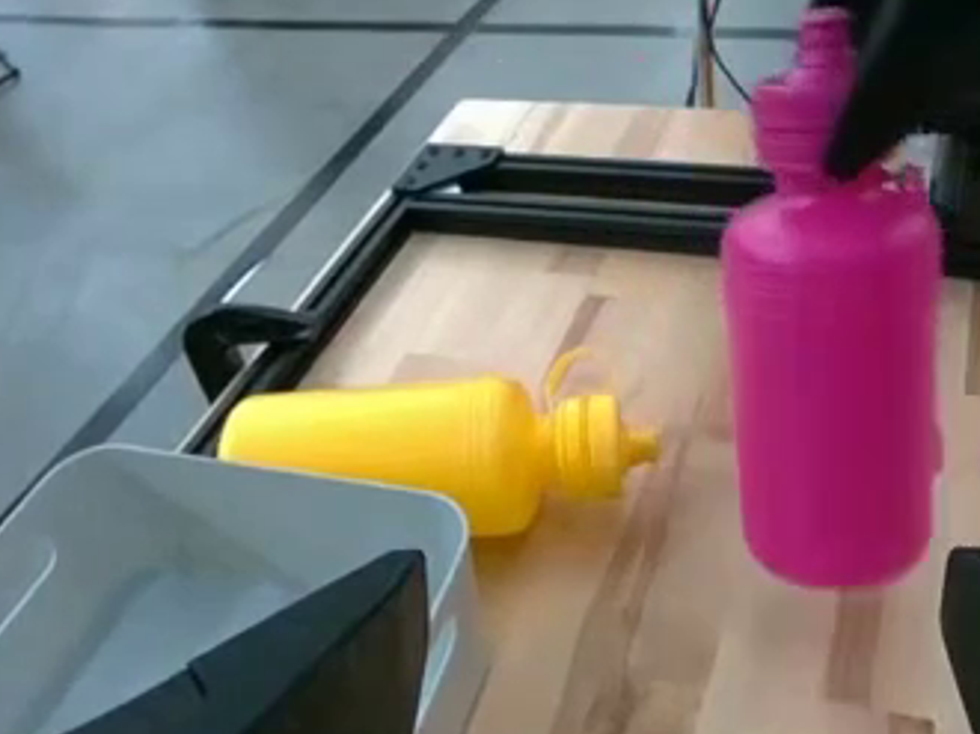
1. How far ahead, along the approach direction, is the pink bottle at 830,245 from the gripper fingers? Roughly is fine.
21 cm.
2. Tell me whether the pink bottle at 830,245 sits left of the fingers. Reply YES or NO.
NO.
